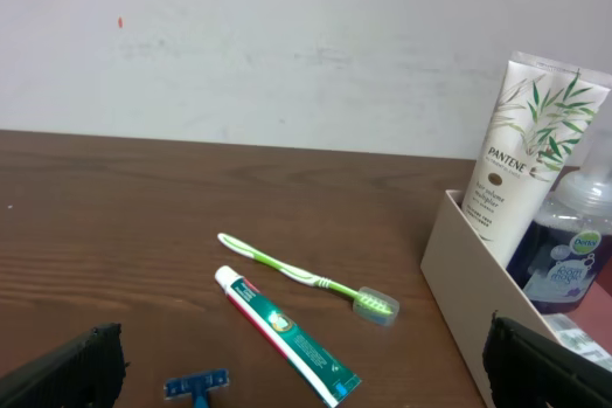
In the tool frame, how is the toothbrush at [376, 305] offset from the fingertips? Right 68mm / down 143mm / forward 177mm
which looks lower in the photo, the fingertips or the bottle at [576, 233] The fingertips
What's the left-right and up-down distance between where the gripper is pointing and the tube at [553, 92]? Right 169mm / up 30mm
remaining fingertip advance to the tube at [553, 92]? About 184mm
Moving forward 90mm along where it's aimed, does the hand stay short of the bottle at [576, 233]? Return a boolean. True
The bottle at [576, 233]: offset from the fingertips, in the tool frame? Right 222mm / down 79mm / forward 187mm
